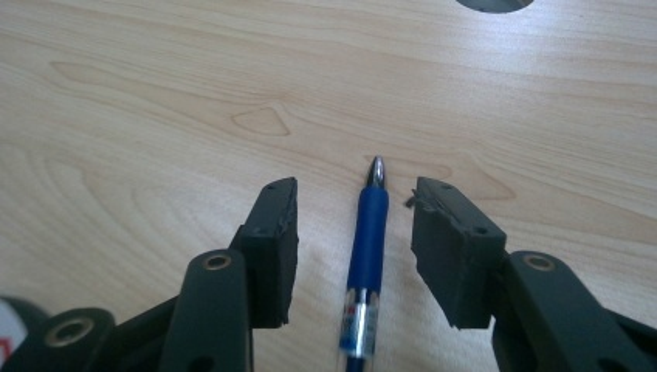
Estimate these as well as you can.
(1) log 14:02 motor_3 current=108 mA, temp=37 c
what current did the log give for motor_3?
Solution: the log gave a current of 108 mA for motor_3.
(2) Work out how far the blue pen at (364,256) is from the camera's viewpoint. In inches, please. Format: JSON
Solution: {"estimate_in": 4.7}
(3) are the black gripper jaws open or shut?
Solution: they're open
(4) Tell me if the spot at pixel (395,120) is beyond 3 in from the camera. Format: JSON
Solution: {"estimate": true}
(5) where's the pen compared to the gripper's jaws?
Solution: the pen is lying on the table, in between the two jaws.
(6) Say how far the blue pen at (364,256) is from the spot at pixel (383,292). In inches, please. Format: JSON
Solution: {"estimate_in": 0.6}
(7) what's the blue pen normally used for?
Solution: it's used for writing on paper.
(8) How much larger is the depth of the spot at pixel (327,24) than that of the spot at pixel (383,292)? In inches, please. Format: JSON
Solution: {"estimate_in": 2.7}
